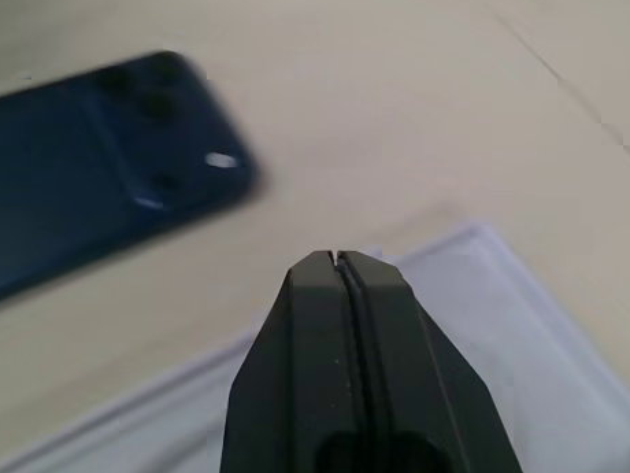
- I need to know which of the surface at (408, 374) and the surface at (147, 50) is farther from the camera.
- the surface at (147, 50)
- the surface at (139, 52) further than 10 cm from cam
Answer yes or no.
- yes
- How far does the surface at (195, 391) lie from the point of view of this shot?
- 14.8 cm
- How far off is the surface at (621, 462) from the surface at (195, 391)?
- 12.0 cm
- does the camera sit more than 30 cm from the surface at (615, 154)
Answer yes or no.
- no
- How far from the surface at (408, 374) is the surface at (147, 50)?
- 18.5 cm
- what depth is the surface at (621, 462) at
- 15.4 cm
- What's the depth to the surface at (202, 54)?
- 21.0 cm
